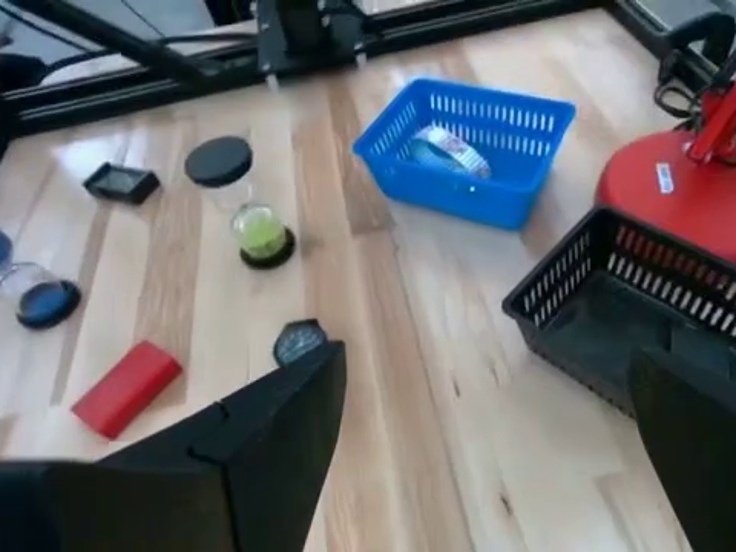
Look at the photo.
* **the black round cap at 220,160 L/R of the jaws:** left
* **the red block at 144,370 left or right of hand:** left
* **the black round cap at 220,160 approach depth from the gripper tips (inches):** 10
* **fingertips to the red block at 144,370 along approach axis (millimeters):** 199
